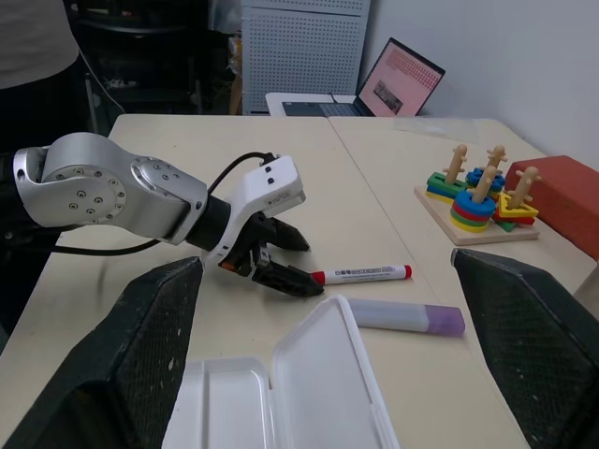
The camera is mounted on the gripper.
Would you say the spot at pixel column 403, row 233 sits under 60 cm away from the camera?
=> yes
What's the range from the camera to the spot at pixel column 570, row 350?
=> That's 6.1 cm.
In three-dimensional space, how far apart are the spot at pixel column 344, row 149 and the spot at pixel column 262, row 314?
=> About 38.1 cm, straight-line.
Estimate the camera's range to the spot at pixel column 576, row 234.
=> I'd say 48.1 cm.
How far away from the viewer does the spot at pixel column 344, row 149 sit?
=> Looks like 63.7 cm.
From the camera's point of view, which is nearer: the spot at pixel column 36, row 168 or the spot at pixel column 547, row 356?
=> The spot at pixel column 547, row 356, by the look of it.
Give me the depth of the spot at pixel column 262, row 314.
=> Approximately 34.5 cm.
